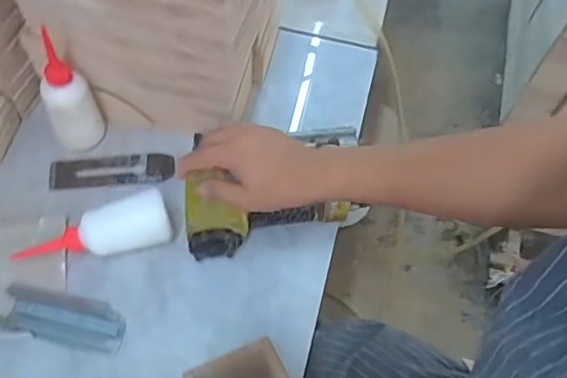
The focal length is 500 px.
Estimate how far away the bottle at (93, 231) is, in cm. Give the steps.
Edges: (13, 259), (167, 208)
Real size ≈ 18.4 cm
Apparent size = √((167 − 13)² + (259 − 208)²) = 162 px
Distance from the camera = focal length × real size ÷ apparent size = 500 × 18.4 ÷ 162 = 56.8 cm
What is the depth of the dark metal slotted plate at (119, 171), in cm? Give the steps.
Edges: (49, 175), (175, 167)
Real size ≈ 16.2 cm
Apparent size = √((175 − 49)² + (175 − 167)²) = 126 px
Distance from the camera = focal length × real size ÷ apparent size = 500 × 16.2 ÷ 126 = 64.3 cm
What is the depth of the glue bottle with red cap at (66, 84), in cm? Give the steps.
Edges: (41, 27), (94, 148)
Real size ≈ 15.9 cm
Apparent size = √((94 − 41)² + (148 − 27)²) = 132 px
Distance from the camera = focal length × real size ÷ apparent size = 500 × 15.9 ÷ 132 = 60.2 cm
